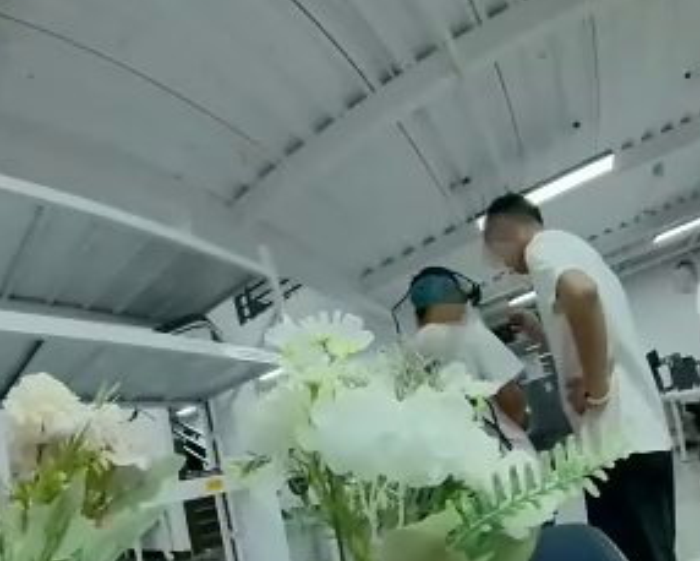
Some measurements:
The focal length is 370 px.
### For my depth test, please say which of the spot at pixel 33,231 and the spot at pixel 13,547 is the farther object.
the spot at pixel 33,231

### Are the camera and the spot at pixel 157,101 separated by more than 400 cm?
no

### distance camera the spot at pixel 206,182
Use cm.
245 cm

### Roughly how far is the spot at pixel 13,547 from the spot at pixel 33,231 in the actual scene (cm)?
115 cm

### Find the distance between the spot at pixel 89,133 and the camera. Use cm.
174 cm

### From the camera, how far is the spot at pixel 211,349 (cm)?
109 cm

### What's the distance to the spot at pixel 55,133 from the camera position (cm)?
162 cm

